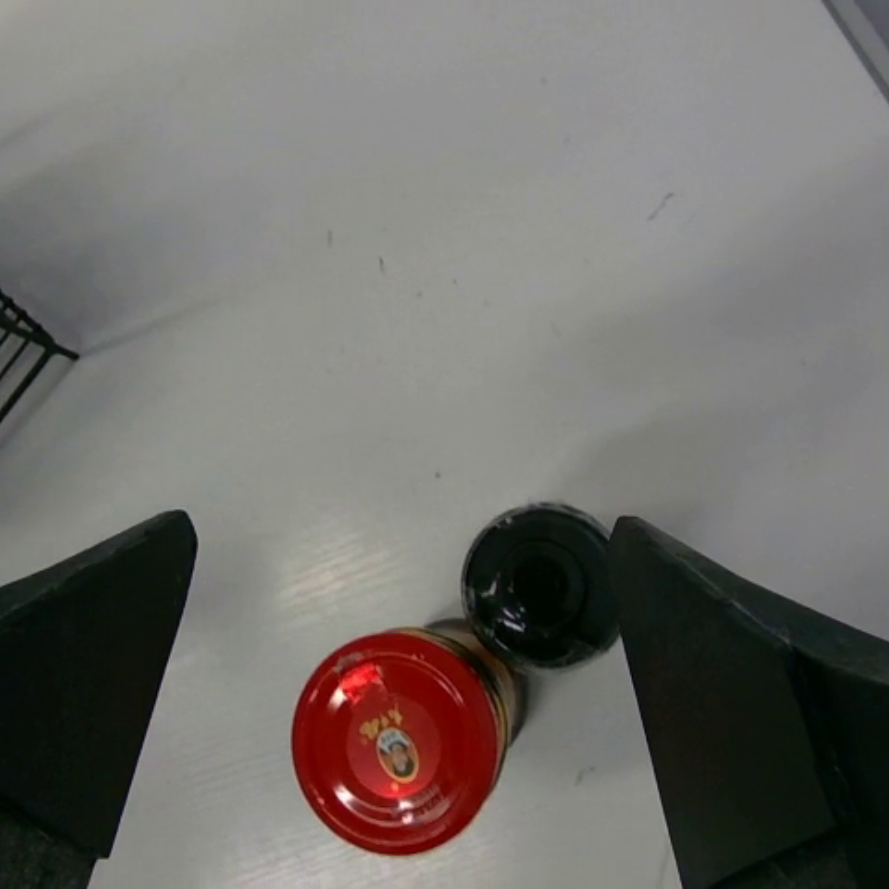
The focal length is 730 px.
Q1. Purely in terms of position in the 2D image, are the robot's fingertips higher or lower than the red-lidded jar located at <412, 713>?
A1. Higher.

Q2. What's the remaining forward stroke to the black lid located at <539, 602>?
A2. Around 1.2 inches.

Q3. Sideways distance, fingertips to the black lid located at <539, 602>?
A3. Right by 1.7 inches.

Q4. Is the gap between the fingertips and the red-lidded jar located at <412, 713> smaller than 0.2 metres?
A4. Yes.

